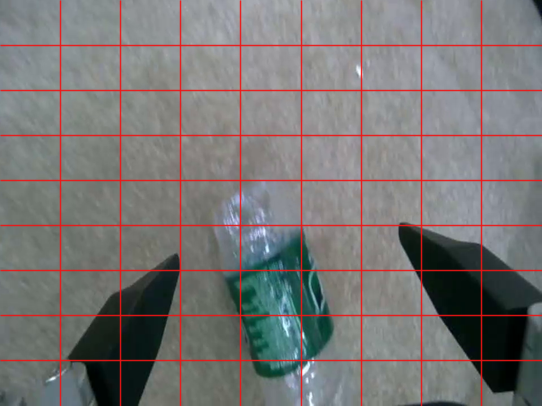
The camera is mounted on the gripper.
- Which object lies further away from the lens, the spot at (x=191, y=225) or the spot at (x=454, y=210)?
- The spot at (x=454, y=210).
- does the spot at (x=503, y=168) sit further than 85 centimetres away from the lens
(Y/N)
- N.
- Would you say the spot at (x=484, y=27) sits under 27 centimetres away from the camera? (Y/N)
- N.
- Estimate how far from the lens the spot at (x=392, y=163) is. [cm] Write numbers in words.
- Twenty-eight centimetres.
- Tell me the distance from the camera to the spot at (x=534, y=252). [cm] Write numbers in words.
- Thirty-five centimetres.
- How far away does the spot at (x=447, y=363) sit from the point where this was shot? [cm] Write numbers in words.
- Twenty-six centimetres.
